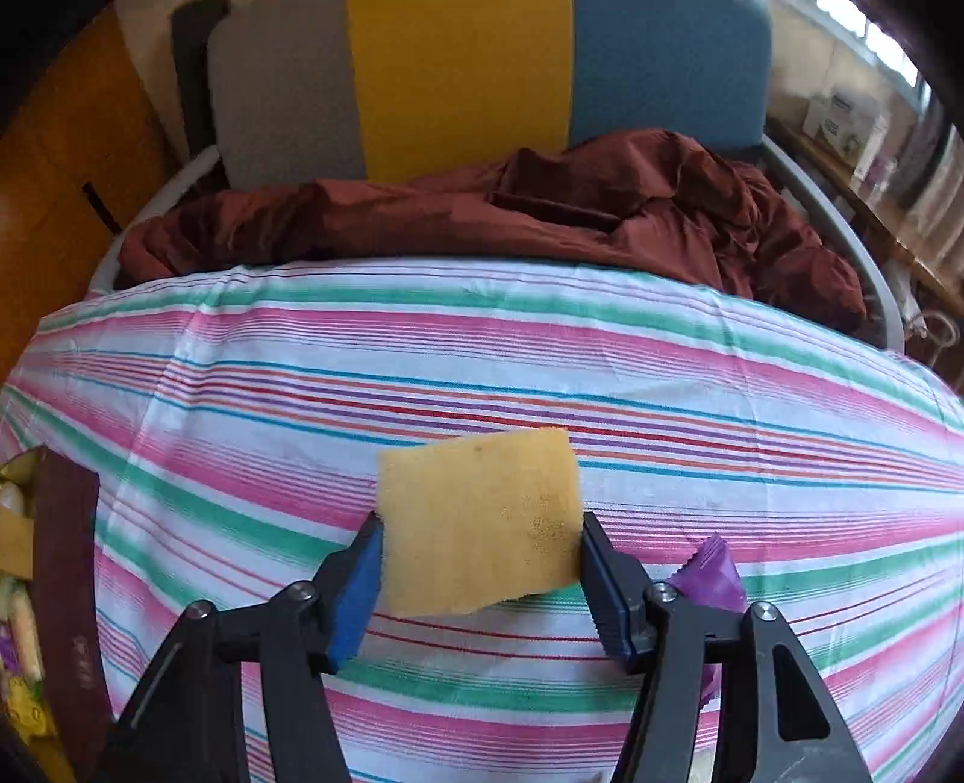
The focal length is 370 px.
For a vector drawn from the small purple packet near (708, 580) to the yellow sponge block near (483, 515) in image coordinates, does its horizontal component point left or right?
Left.
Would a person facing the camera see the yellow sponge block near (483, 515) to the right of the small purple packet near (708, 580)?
Yes.
